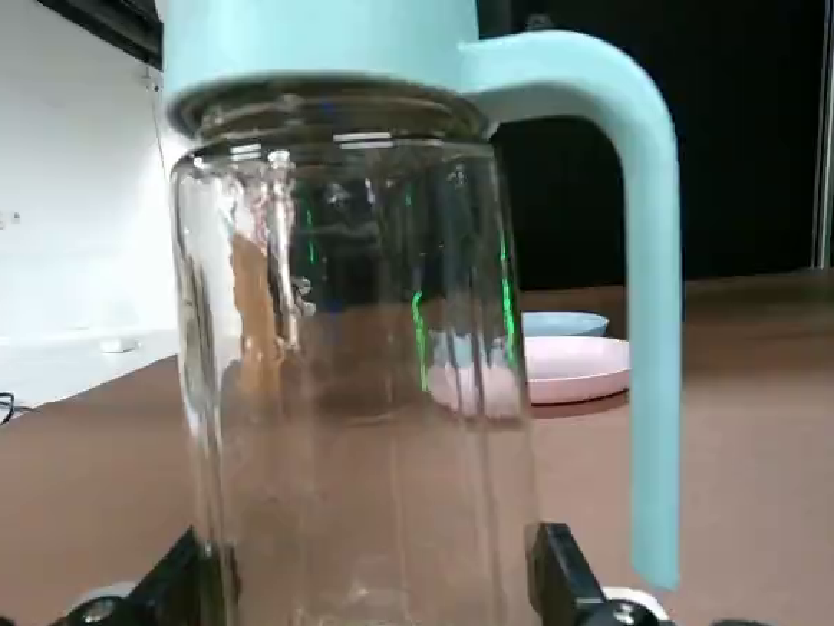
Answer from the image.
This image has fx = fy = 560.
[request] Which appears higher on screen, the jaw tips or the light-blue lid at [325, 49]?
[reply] In the photo, the light-blue lid at [325, 49] appears higher than the jaw tips.
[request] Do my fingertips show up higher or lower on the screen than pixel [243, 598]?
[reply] In the image, the fingertips appear higher than pixel [243, 598].
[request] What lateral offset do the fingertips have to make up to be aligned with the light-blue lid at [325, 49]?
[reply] Just about 6mm left.
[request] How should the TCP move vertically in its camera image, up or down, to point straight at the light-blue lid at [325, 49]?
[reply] Go up.
